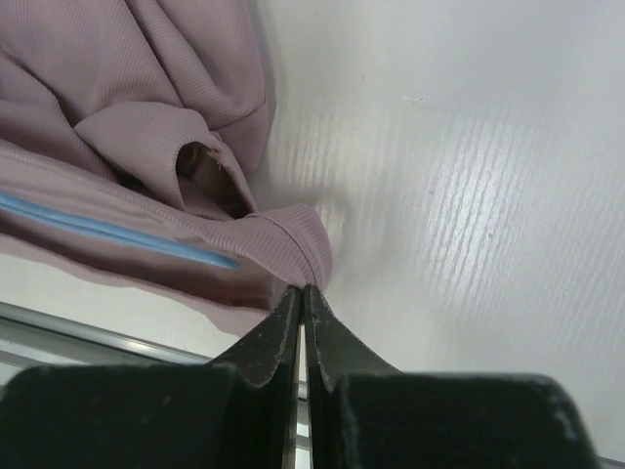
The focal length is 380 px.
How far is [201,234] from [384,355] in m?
0.134

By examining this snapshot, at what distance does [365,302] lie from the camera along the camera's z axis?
0.219 m

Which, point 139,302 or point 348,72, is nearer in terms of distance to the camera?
point 348,72

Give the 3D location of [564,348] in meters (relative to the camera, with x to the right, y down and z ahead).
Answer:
(0.137, 0.060, 0.205)

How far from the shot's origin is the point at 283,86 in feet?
0.656

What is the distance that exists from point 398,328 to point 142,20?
0.677 feet

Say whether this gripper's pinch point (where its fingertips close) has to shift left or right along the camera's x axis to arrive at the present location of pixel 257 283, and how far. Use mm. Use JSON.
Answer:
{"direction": "left", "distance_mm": 25}

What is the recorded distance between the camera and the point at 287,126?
20.5 centimetres

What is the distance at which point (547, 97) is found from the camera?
180 mm

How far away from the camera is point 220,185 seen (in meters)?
0.189

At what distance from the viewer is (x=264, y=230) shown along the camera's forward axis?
15.4cm

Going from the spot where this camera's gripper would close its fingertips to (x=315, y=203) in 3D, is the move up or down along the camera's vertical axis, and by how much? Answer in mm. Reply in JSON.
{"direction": "up", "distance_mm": 39}

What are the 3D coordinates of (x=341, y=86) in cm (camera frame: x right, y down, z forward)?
(1.5, -7.7, 19.5)

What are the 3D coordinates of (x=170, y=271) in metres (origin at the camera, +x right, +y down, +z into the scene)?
(-0.079, 0.018, 0.212)

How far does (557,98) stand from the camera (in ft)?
0.587

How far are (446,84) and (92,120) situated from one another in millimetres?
172

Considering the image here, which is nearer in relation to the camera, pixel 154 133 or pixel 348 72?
pixel 154 133

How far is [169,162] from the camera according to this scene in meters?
0.154

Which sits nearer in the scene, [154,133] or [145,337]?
[154,133]

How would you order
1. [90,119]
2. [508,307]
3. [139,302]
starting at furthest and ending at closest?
[139,302], [508,307], [90,119]

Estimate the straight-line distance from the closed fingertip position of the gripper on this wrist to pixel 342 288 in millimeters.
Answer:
74

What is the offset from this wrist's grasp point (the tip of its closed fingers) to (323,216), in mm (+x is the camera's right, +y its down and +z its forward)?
(10, -32, 63)

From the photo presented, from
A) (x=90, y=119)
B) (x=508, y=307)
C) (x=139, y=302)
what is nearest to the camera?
(x=90, y=119)

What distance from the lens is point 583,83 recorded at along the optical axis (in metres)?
0.176

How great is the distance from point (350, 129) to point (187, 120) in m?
0.081

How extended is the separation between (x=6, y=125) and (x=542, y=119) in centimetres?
26.1

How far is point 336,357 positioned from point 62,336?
270mm
